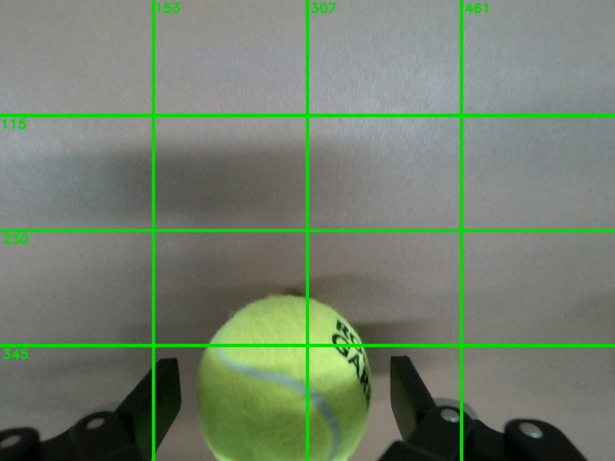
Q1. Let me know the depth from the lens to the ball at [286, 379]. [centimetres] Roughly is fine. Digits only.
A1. 12

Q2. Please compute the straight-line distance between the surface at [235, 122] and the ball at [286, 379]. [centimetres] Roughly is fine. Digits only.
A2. 10

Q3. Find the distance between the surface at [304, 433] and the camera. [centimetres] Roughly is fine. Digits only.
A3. 11

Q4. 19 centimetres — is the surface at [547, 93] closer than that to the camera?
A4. yes

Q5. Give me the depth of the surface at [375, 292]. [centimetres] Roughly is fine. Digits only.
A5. 17

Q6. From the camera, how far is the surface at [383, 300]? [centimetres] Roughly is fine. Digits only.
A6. 17

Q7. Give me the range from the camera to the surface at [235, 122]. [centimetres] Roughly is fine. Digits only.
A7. 15

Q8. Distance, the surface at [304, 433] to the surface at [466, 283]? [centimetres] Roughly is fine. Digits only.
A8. 10

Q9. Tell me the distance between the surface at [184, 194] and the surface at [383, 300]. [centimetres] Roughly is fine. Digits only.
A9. 10

